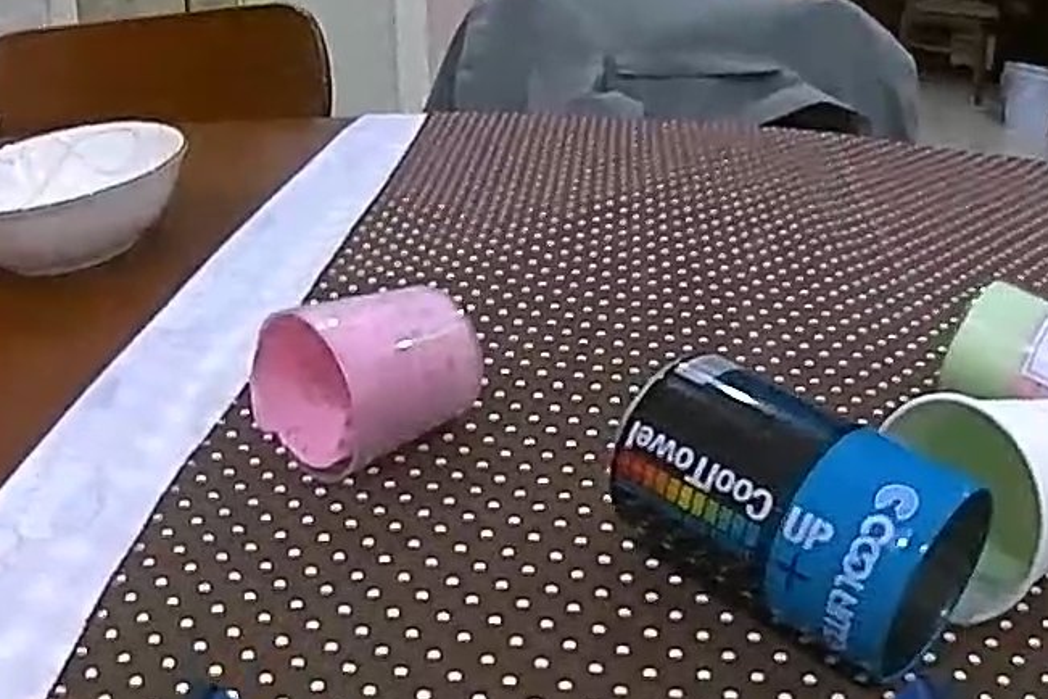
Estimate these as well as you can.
If y grows downward from the top of the photo, does the blue can-like cup at (773, 498) have a bigger y than the pink cup at (371, 376)?
yes
Sweeping your gaze from the left side of the picture, which of the blue can-like cup at (773, 498) or the pink cup at (371, 376) would you notice later?
the blue can-like cup
To bring the pink cup at (371, 376) into the middle of the view after focusing on the blue can-like cup at (773, 498), should I tell the operator to pan left or right?
left
